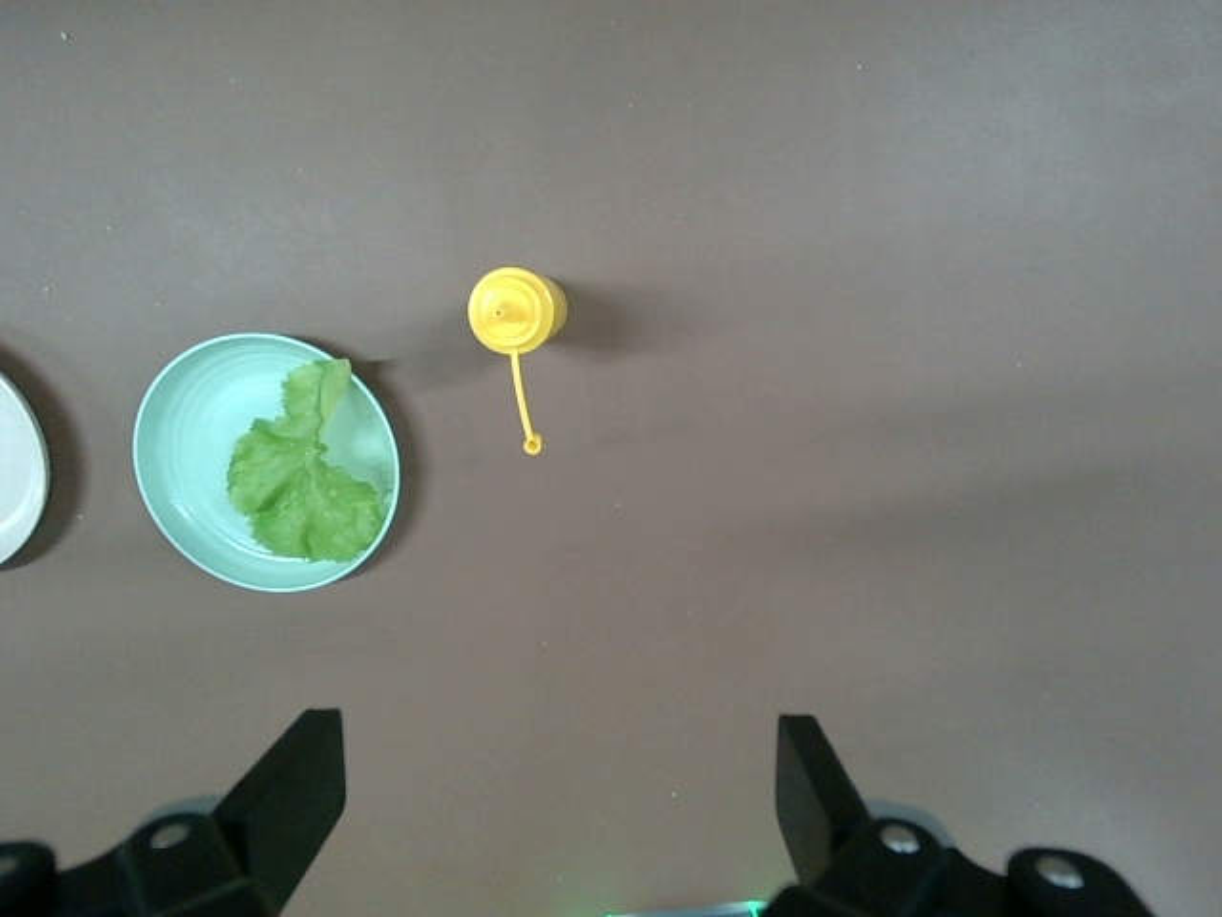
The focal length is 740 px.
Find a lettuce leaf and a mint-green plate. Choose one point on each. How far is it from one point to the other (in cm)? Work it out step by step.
Lettuce leaf: pixel (308, 507), depth ≈ 56.3 cm
Mint-green plate: pixel (201, 402), depth ≈ 55.5 cm
Gap in the image plane ≈ 11.2 cm
Depth gap = 56.3 - 55.5 = 0.8 cm
Straight-line distance = √(gap in the image plane² + depth gap²) = √(11.2² + 0.8²) = 11.2 cm
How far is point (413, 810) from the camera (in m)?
0.643
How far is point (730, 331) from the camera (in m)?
0.549
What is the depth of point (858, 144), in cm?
52.0
